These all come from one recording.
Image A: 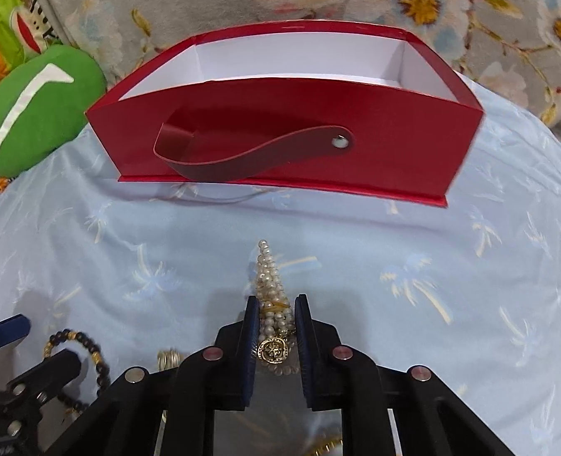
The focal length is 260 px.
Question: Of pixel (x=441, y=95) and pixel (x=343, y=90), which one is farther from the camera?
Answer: pixel (x=441, y=95)

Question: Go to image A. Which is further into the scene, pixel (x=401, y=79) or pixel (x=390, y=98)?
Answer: pixel (x=401, y=79)

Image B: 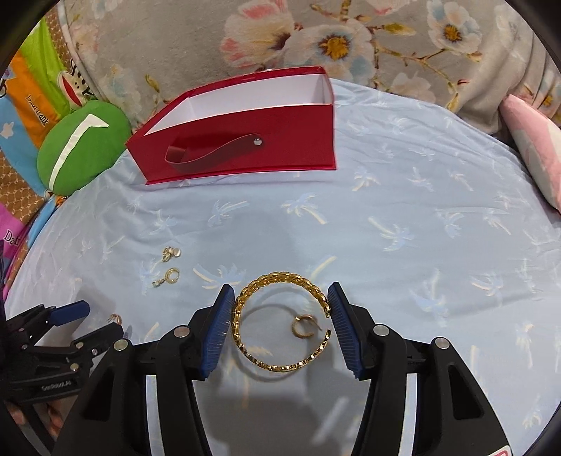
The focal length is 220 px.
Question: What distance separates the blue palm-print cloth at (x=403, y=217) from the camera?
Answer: about 204 mm

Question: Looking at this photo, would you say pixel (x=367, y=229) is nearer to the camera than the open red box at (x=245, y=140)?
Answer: yes

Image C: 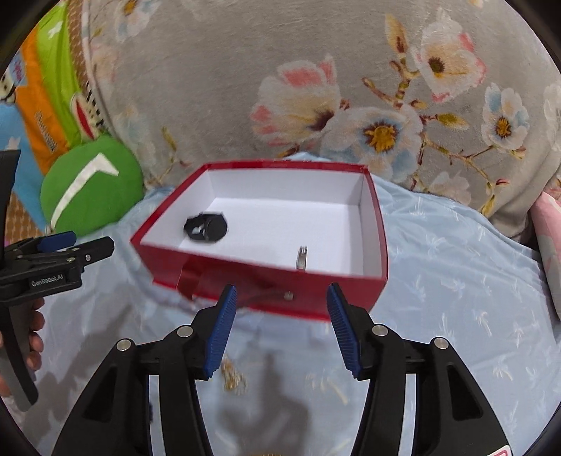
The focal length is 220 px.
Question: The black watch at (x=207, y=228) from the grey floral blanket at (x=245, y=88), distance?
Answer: about 271 mm

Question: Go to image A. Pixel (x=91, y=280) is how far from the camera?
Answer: about 154 mm

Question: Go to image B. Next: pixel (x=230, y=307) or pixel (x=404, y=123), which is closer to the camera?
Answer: pixel (x=230, y=307)

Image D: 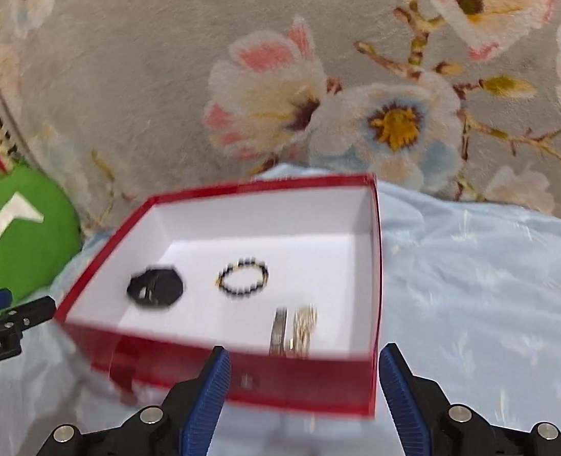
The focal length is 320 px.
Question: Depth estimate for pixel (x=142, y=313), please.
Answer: about 369 mm

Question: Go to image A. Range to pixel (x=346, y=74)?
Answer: about 326 mm

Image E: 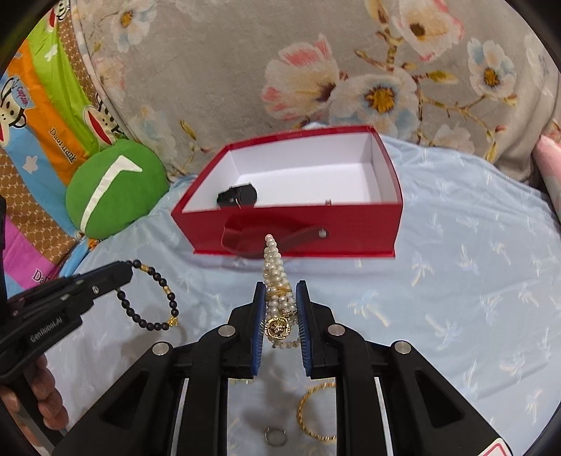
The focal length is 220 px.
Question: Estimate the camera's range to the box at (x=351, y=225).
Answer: about 244 mm

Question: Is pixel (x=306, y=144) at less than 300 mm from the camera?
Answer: no

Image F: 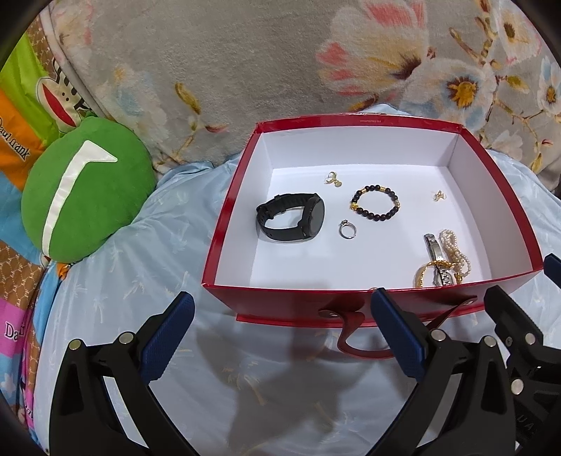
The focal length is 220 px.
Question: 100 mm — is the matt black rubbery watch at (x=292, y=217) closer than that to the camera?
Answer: no

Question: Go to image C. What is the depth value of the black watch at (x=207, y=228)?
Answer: about 341 mm

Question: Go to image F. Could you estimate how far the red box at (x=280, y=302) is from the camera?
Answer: about 147 mm

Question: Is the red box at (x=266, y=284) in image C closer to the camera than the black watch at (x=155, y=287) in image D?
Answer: yes

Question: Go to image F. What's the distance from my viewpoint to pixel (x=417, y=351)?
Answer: about 57 mm

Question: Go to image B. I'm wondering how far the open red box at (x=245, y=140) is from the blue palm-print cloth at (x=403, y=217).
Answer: about 206 mm

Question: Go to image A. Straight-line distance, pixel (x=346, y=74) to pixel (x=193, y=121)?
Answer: about 269 mm

